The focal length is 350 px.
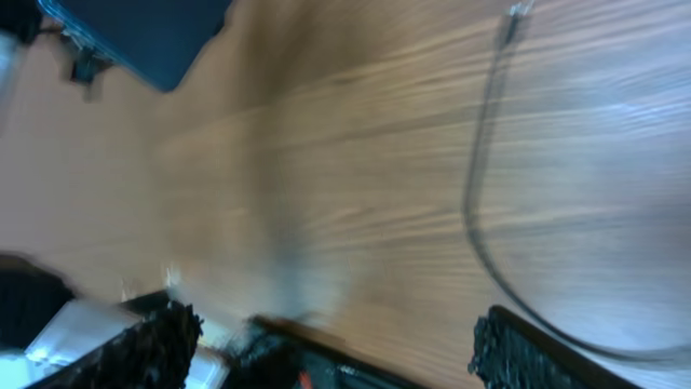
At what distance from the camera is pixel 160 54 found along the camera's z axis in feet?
0.69

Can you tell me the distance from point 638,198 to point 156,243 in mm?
982

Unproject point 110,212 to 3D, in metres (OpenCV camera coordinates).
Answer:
(-0.572, 0.047, 0.857)

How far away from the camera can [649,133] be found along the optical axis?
23.4cm

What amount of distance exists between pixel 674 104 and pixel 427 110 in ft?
0.59

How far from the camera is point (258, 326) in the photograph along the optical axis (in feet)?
2.02

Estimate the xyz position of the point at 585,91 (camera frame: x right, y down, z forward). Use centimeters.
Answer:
(17.9, -7.5, 25.5)

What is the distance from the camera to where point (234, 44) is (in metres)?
0.58

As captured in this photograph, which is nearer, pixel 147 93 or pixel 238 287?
pixel 238 287

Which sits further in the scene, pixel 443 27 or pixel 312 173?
pixel 312 173

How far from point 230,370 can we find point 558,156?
427 mm

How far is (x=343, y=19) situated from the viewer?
0.41 m

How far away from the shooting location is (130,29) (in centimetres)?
19.8

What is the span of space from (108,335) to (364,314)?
27.7 centimetres

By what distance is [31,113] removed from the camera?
2.515ft

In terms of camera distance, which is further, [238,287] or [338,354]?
[238,287]

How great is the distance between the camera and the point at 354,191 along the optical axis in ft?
1.41

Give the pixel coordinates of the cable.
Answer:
(474, 205)
